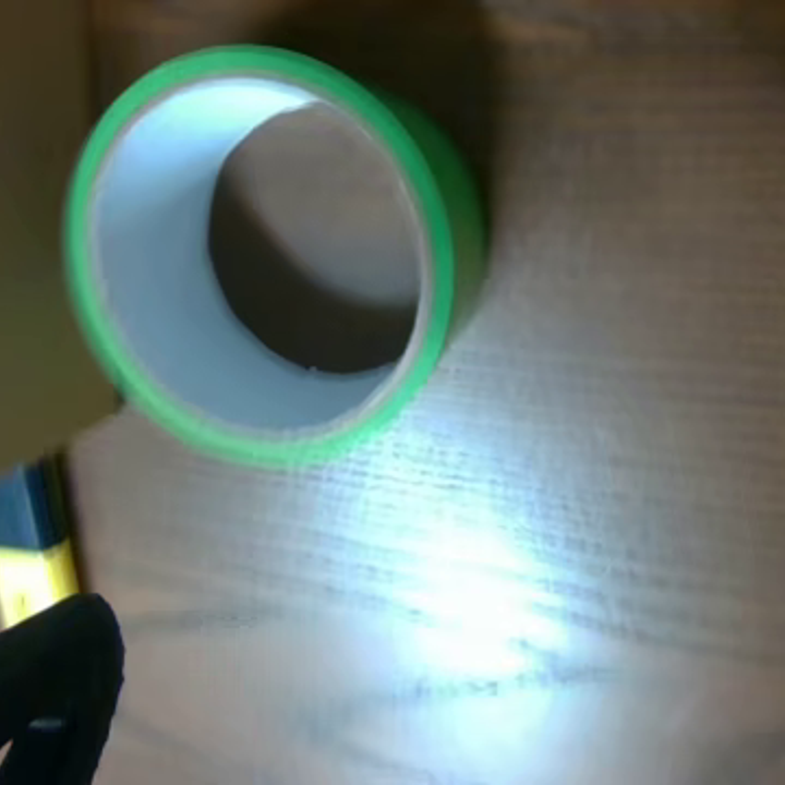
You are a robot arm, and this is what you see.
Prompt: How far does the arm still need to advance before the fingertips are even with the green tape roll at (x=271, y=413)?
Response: 8.8 centimeters ahead.

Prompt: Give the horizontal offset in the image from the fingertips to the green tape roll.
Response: Probably 4.7 centimeters left.

